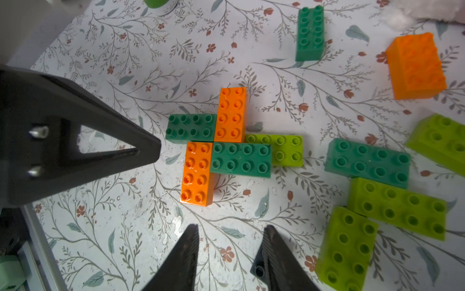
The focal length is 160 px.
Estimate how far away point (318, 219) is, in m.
0.172
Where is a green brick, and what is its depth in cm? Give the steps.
Pixel: (354, 160)
Edge pixels: (365, 178), (372, 146)
Size in the image = sqrt((372 - 365)^2 + (178 - 146)^2) = 33 px
Real size: about 3.1 cm
Distance from the camera = focal length * real size / size in the image = 160 * 3.1 / 33 = 15.0 cm
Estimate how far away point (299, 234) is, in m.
0.172
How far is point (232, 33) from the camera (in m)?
0.267
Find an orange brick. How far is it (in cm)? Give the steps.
Pixel: (415, 70)
Edge pixels: (409, 35), (422, 98)
Size in the image = sqrt((422 - 409)^2 + (98 - 35)^2) = 64 px
Real size: about 6.7 cm
Distance from the camera = focal length * real size / size in the image = 160 * 6.7 / 64 = 16.8 cm
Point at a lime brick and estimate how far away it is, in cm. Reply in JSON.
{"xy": [286, 144], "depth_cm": 18.0}
